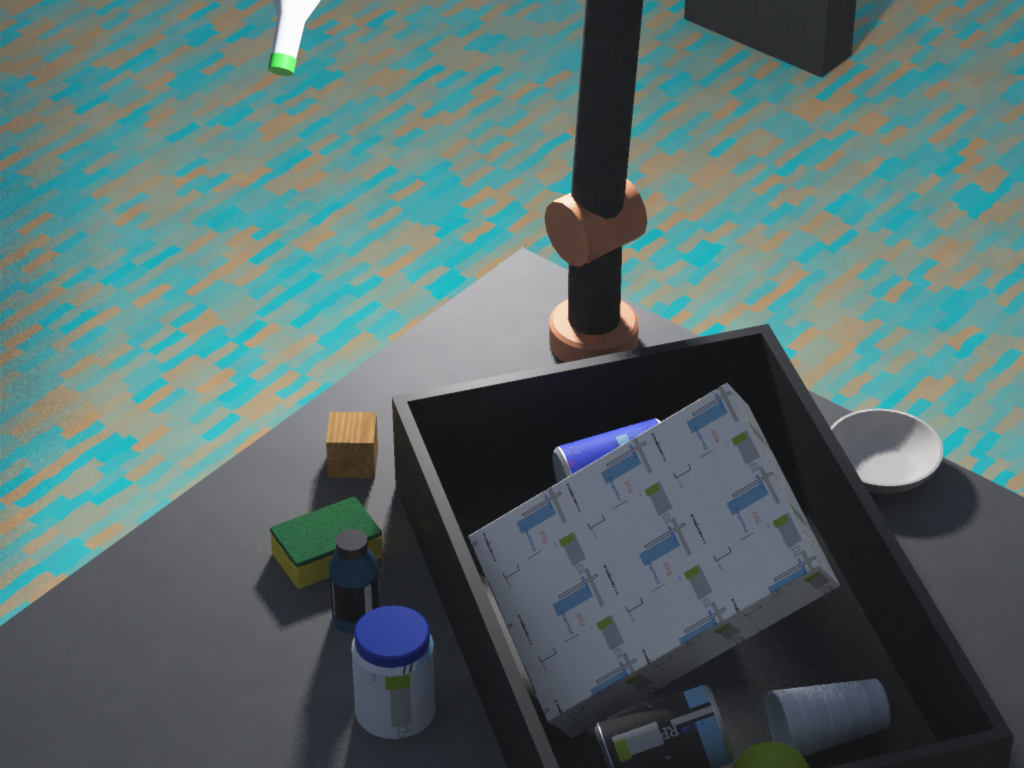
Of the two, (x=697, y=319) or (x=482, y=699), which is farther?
(x=697, y=319)

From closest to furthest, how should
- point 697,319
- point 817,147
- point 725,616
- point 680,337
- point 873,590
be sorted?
1. point 725,616
2. point 873,590
3. point 680,337
4. point 697,319
5. point 817,147

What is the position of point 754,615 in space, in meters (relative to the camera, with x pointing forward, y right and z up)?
(2.459, 0.218, -0.208)

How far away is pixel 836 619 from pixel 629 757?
32.5 cm

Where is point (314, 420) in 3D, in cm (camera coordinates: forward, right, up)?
(288.3, -20.8, -3.8)

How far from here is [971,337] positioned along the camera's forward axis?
3946mm

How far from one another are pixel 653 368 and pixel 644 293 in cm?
124.7

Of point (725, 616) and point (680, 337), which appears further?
point (680, 337)

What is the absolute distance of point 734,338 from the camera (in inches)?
110.05

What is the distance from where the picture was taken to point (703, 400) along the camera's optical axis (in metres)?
2.534

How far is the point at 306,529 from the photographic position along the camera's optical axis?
106.33 inches

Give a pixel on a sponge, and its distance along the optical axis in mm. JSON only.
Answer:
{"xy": [317, 539], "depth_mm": 2690}

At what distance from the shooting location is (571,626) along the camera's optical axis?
8.217 ft

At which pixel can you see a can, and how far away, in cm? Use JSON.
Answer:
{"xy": [668, 734], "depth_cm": 242.3}

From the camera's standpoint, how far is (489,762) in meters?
2.510

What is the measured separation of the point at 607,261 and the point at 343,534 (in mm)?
469

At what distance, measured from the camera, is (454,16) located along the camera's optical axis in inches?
181.74

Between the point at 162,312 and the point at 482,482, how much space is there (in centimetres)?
130.6

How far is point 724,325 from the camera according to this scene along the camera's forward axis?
13.025 feet
